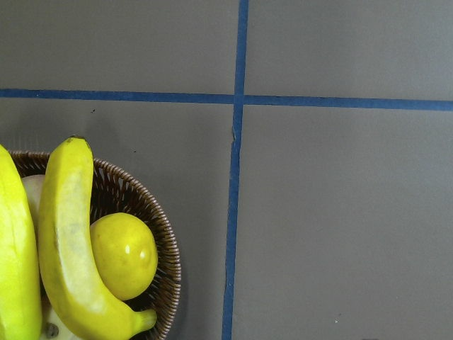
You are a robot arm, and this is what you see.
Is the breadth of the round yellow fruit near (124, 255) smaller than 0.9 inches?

nope

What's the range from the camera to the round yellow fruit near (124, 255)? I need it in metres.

0.276 metres

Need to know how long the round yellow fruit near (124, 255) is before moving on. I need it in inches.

3.0 inches

